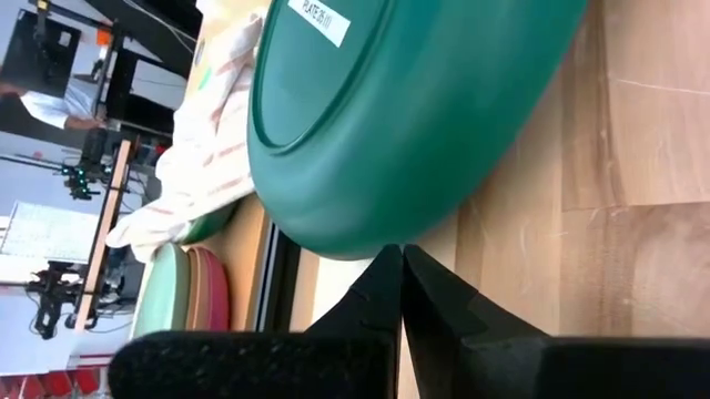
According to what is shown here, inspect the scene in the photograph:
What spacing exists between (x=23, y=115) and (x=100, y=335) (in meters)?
1.742

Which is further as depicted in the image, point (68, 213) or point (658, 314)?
point (68, 213)

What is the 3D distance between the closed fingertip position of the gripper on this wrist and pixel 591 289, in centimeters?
6.6

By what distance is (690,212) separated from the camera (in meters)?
0.100

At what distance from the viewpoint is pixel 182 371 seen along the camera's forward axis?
35 millimetres

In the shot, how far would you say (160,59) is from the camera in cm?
322.0

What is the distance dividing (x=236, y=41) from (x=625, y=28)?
323 millimetres

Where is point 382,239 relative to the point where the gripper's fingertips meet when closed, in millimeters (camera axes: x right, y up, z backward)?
(-1, 5, -32)

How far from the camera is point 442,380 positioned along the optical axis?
0.217 feet

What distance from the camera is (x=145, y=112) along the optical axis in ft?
9.504

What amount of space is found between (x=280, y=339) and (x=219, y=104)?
0.364m

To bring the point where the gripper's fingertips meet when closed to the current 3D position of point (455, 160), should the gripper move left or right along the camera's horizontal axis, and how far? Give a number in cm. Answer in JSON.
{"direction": "right", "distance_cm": 2.2}

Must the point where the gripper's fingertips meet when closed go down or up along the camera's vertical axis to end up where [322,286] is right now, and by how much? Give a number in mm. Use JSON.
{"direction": "down", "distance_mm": 36}

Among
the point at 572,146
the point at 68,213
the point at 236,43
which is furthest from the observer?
the point at 68,213

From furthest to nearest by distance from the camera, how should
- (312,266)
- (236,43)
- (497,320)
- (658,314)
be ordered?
(236,43)
(312,266)
(658,314)
(497,320)

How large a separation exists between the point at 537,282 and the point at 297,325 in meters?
0.171

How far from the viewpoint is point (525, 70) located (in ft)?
0.354

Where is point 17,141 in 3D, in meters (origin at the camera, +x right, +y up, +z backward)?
(-2.565, 0.466, -2.676)

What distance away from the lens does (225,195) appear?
1.164 ft

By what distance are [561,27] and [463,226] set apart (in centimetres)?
8.4

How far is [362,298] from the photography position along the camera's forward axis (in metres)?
0.070

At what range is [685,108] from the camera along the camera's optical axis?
10.6cm

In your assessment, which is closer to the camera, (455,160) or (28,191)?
(455,160)

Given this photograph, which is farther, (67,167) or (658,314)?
(67,167)

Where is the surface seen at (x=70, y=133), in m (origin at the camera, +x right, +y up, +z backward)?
(-2.281, 0.553, -2.818)

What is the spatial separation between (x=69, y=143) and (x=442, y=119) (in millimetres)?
3591

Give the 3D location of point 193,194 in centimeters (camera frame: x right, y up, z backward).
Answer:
(-18.0, 0.9, -39.1)
